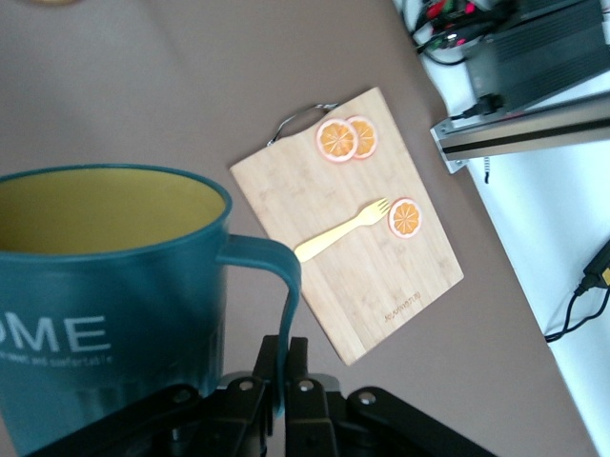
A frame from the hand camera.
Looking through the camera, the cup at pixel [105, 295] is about 3.7 inches away.
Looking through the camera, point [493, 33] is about 21.3 inches away.
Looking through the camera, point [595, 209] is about 28.2 inches away.
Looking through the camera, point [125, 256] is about 3.7 inches away.
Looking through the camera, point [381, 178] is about 20.9 inches away.
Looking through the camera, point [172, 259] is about 4.0 inches away.
